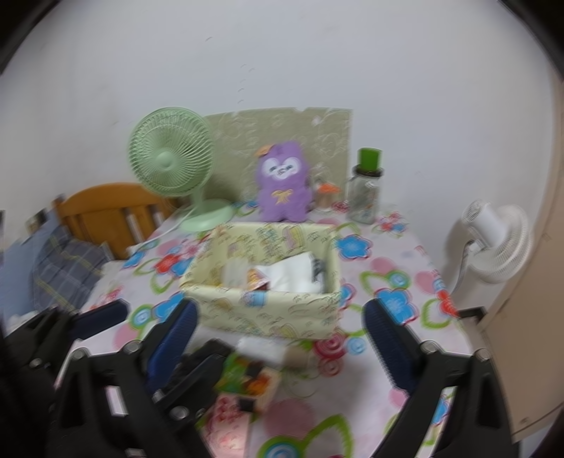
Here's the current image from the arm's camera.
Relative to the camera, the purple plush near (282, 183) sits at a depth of five hundred sixteen millimetres.
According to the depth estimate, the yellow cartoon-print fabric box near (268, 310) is two hundred thirty-eight millimetres from the camera.
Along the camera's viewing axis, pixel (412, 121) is four hundred seventy-two millimetres out.
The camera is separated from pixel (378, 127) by five hundred four millimetres.
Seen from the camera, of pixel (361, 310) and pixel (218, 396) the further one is pixel (361, 310).
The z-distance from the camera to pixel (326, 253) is three hundred forty-four millimetres.
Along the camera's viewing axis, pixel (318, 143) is five hundred fifty-eight millimetres out.
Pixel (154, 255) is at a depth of four hundred sixty-four millimetres.
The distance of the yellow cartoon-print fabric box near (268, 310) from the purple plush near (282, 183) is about three hundred fifty-four millimetres.
